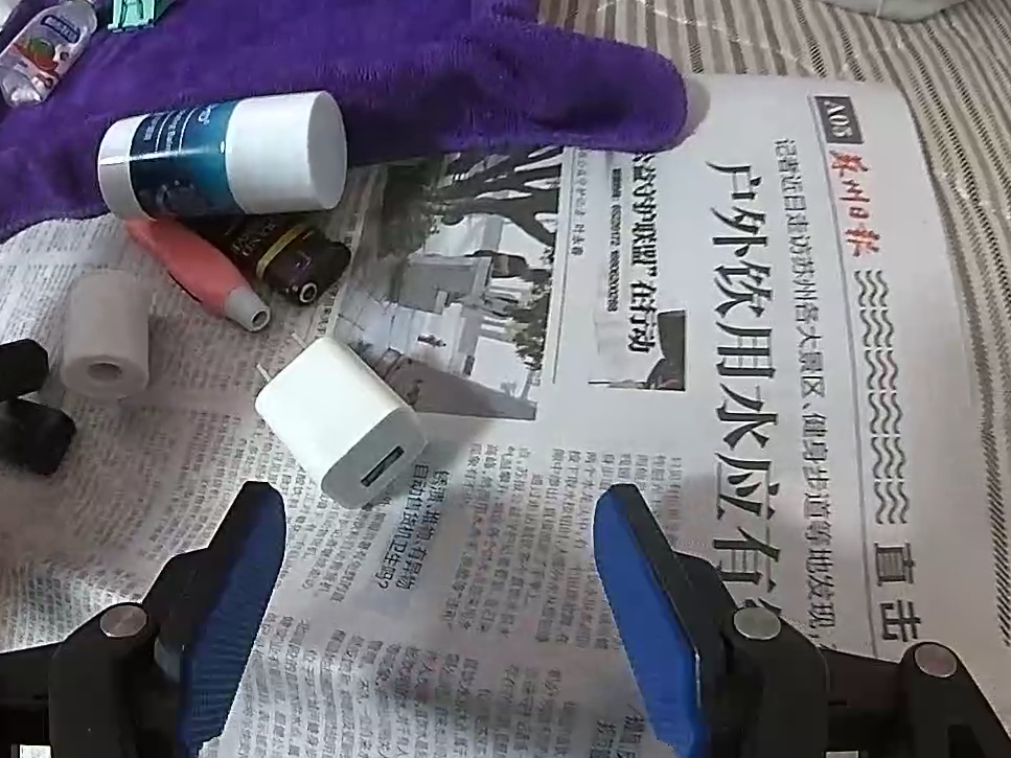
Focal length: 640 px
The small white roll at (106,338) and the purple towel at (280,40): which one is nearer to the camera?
That's the small white roll.

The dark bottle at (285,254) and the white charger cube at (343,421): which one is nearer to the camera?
That's the white charger cube.

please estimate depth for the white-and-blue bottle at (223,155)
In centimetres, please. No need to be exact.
17 centimetres.

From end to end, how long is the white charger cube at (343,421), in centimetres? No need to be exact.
It's 4 centimetres long.

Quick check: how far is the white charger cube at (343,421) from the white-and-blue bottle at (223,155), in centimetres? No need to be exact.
roughly 9 centimetres

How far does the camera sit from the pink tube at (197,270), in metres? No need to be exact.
Close to 0.19 metres.

